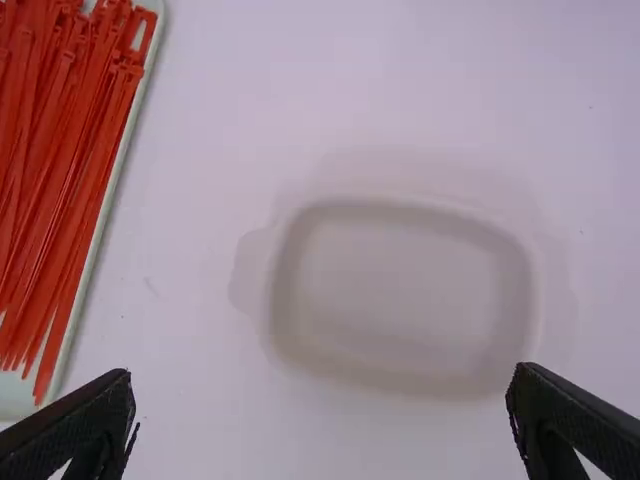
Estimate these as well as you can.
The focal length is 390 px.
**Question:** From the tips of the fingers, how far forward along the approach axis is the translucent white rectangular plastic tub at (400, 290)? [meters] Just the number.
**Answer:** 0.193

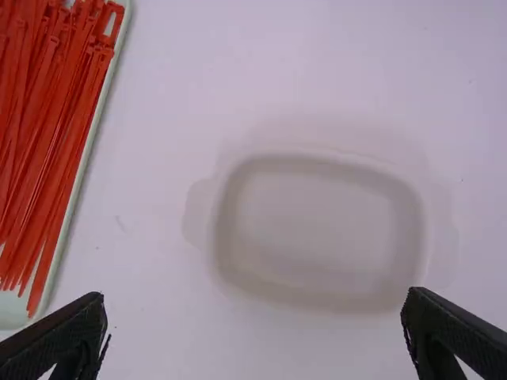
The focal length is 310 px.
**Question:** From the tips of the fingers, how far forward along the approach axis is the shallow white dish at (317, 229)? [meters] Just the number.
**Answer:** 0.193

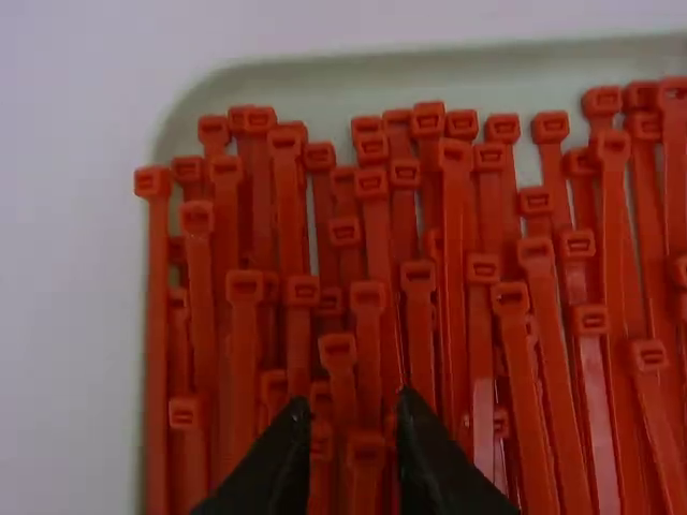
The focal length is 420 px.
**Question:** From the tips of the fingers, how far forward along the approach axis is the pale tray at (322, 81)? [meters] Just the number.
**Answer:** 0.070

